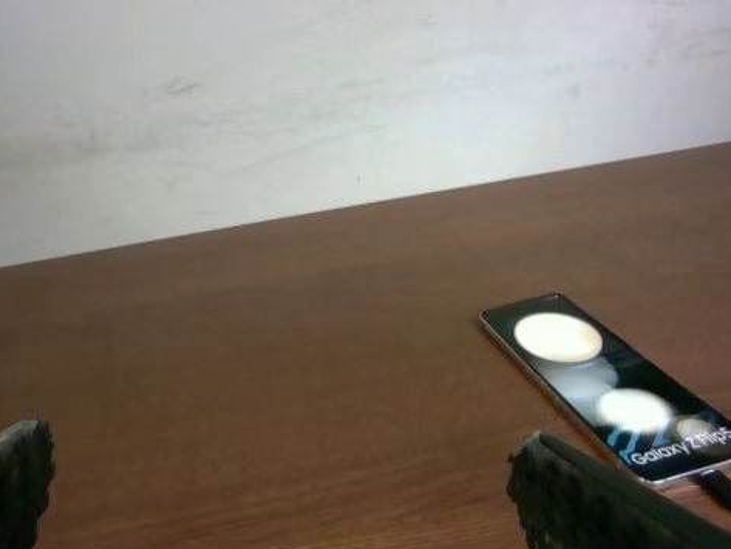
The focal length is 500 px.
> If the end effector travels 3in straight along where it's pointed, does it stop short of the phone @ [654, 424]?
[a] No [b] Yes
b
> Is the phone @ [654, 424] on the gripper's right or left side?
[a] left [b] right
b
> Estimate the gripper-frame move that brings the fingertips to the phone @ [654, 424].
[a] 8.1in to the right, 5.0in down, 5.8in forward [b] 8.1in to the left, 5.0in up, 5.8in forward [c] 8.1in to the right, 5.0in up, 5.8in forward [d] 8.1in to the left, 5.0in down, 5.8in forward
a
